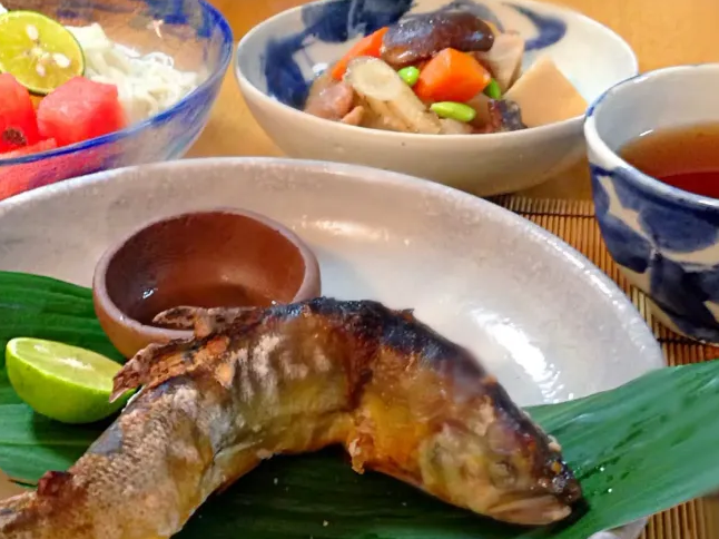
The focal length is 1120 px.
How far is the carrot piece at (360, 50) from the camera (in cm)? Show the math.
Edge pixels: (332, 78), (387, 28)
Actual size ≈ 2.9 cm
Apparent size = √((387 - 332)² + (78 - 28)²) = 74 px
Depth = focal length · actual size / apparent size = 1120 · 2.9 / 74 = 43.9 cm
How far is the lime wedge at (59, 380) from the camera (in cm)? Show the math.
Edge pixels: (5, 366), (128, 397)
Actual size ≈ 3.4 cm
Apparent size = √((128 - 5)² + (397 - 366)²) = 127 px
Depth = focal length · actual size / apparent size = 1120 · 3.4 / 127 = 30.0 cm
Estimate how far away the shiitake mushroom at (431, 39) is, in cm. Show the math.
Edge pixels: (381, 49), (492, 28)
Actual size ≈ 4.2 cm
Apparent size = √((492 - 381)² + (49 - 28)²) = 113 px
Depth = focal length · actual size / apparent size = 1120 · 4.2 / 113 = 41.6 cm
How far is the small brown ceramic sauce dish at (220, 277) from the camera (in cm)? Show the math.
Edge pixels: (97, 317), (308, 249)
Actual size ≈ 6.7 cm
Apparent size = √((308 - 97)² + (317 - 249)²) = 222 px
Depth = focal length · actual size / apparent size = 1120 · 6.7 / 222 = 33.8 cm
